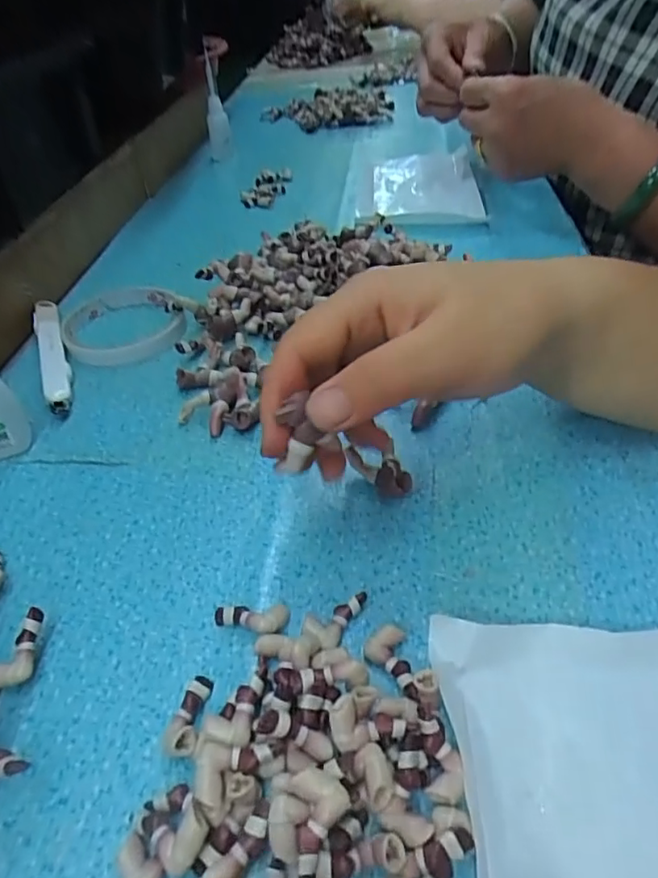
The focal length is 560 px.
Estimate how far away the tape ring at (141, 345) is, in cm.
40.2
